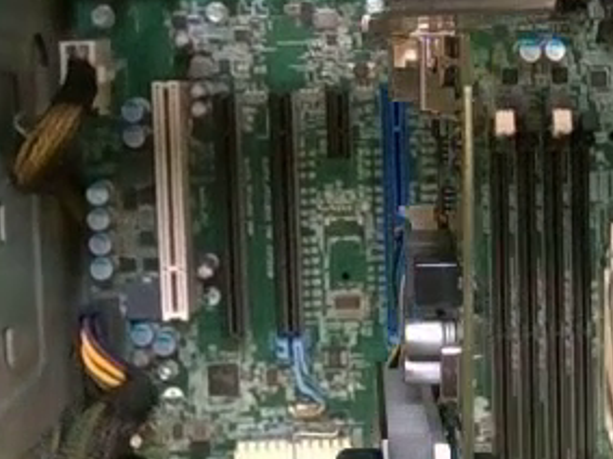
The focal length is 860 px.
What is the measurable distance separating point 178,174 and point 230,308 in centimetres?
5.2

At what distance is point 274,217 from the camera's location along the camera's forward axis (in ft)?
1.038

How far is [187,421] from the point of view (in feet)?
1.084

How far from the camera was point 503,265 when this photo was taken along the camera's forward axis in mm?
318

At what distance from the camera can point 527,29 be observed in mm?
309

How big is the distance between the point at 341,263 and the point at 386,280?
18 millimetres

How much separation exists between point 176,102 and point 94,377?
0.320 ft

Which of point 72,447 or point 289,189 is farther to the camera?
point 289,189

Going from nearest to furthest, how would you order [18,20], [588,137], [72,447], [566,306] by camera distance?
[72,447] → [18,20] → [588,137] → [566,306]

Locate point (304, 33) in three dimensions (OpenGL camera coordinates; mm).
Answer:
(-1, 73, -312)

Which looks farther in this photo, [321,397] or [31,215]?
[321,397]

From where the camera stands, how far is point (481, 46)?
310mm

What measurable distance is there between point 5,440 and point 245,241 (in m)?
0.105

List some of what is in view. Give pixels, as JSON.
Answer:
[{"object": "gpu", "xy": [464, 267]}]

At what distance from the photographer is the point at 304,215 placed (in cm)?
32.0

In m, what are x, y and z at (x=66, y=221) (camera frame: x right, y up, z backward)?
(-0.088, 0.003, -0.320)

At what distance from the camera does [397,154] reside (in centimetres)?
30.7

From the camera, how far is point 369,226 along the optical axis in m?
0.320
